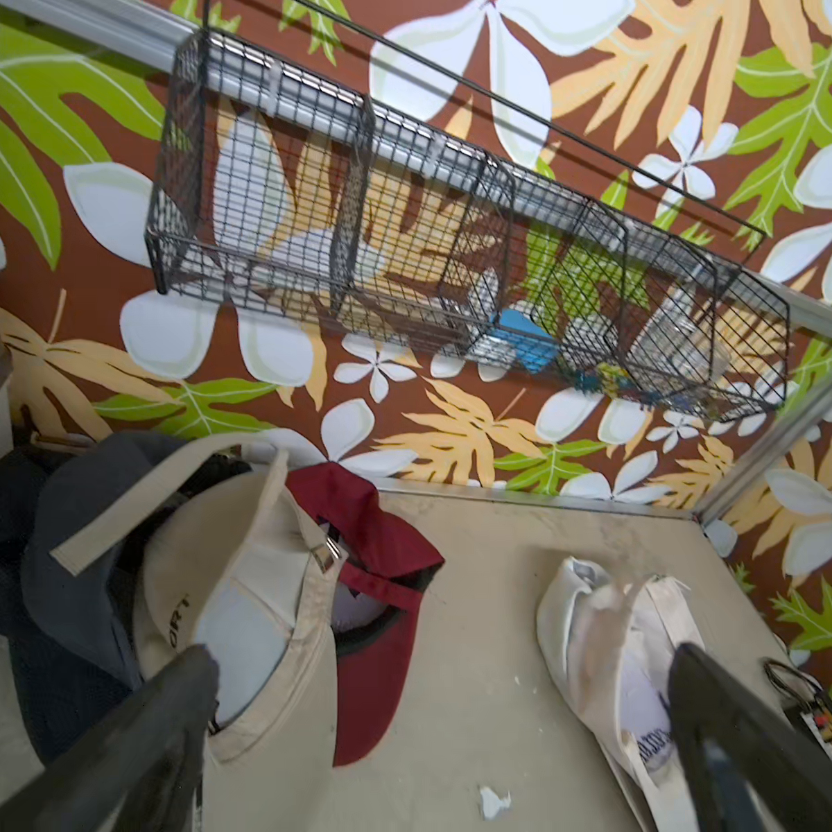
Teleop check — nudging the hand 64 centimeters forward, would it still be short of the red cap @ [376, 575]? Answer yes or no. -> no
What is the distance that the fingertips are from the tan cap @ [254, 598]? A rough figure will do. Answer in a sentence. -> From the end effector fingertips to the tan cap @ [254, 598] it is 35 centimeters.
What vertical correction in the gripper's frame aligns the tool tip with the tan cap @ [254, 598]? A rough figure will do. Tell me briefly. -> It's 22 centimeters down.
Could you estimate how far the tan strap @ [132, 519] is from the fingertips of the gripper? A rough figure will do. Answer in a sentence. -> Right now, the tan strap @ [132, 519] is 26 centimeters from the gripper tips.
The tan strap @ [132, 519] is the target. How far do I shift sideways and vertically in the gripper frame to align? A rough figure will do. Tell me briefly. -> It's 18 centimeters to the left and 9 centimeters down.
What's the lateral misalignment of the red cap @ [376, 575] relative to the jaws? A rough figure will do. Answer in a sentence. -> The lateral move that lines the hand up with the red cap @ [376, 575] is 7 centimeters to the left.
